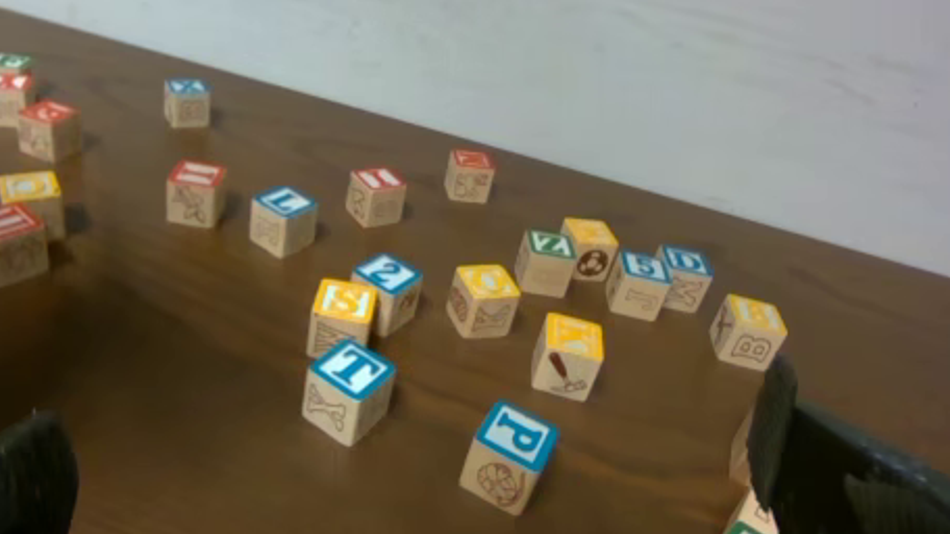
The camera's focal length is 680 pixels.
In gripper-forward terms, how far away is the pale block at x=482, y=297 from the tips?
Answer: 25 centimetres
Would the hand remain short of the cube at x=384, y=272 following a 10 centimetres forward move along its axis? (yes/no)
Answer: yes
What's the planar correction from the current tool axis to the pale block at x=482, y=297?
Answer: right: 4 centimetres; down: 12 centimetres
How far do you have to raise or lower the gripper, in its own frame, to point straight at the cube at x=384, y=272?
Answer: down: 11 centimetres
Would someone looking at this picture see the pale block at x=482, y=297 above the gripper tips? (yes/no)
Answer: yes
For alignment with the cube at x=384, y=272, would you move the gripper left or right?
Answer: left
